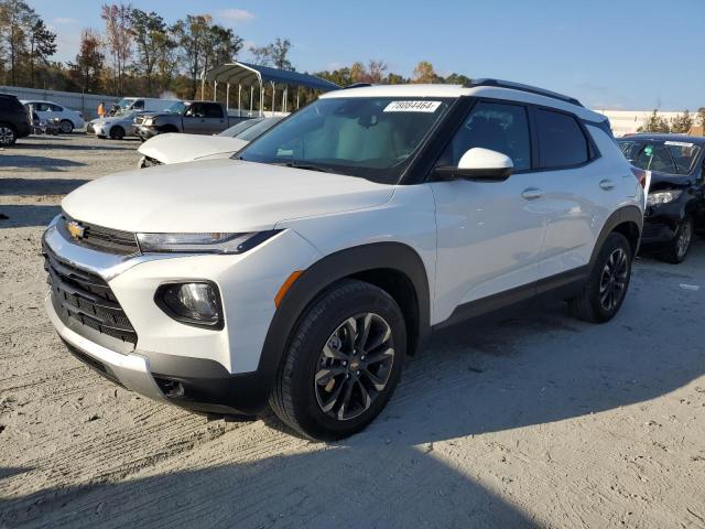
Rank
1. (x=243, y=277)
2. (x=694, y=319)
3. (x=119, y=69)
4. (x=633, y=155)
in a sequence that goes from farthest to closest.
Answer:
(x=119, y=69) > (x=633, y=155) > (x=694, y=319) > (x=243, y=277)

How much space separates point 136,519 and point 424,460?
4.45 feet

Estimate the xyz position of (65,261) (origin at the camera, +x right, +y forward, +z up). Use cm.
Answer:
(-132, 270, 1)

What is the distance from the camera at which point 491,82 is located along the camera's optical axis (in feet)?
12.8

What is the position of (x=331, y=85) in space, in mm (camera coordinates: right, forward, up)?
(-1071, 29234, 8921)

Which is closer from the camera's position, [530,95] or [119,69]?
[530,95]

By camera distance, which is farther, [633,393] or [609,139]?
[609,139]

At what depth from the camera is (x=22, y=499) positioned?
98.4 inches

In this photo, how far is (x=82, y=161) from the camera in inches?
663

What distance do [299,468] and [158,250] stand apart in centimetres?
123

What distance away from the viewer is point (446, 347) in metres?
4.41

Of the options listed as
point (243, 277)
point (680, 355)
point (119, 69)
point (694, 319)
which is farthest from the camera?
point (119, 69)

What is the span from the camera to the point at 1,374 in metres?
3.56

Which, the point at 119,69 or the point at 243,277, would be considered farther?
the point at 119,69

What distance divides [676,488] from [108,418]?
2.92 metres

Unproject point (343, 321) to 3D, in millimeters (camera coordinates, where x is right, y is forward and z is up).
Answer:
(-45, 2811, -272)

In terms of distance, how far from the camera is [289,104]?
152 feet

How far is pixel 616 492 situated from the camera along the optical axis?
278 centimetres

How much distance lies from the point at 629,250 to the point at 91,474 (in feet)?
15.2

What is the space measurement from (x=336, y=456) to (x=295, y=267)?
103 centimetres

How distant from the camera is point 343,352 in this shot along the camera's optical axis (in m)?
2.92

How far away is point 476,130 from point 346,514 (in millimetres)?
2326

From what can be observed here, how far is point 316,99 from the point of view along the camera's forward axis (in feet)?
14.4
